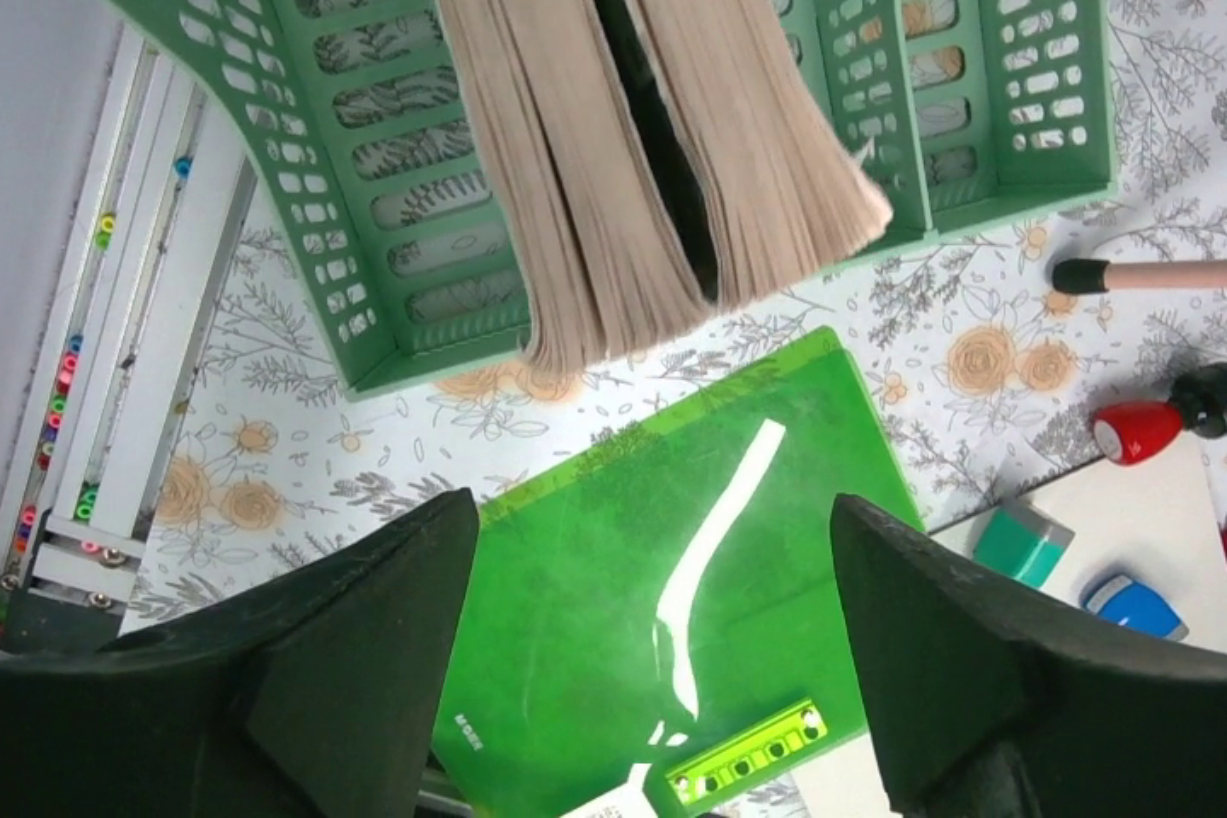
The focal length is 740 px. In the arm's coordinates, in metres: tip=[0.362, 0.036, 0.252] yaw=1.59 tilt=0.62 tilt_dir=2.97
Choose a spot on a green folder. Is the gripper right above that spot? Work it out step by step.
Green folder: pixel (650, 629)
Going straight down, the gripper lands at: (593, 333)
Offset right in the image ≈ 0.030 m
Offset up in the image ≈ -0.174 m
Image right, in the arm's axes = (cos(yaw), sin(yaw)) = (cos(1.59), sin(1.59)) = (-0.019, 1.000)
Image up, in the arm's axes = (-sin(yaw), cos(yaw)) = (-1.000, -0.019)
Move = offset right × image right + offset up × image up = 0.030 × (-0.019, 1.000) + (-0.174) × (-1.000, -0.019) = (0.173, 0.033) m
Target = tip + move = (0.362, 0.036) + (0.173, 0.033) = (0.535, 0.069) m
Length of the move = √(0.173² + 0.033²) = 0.176 m
Lined up (within 0.02 m)? 0.176 ≥ 0.02, so no
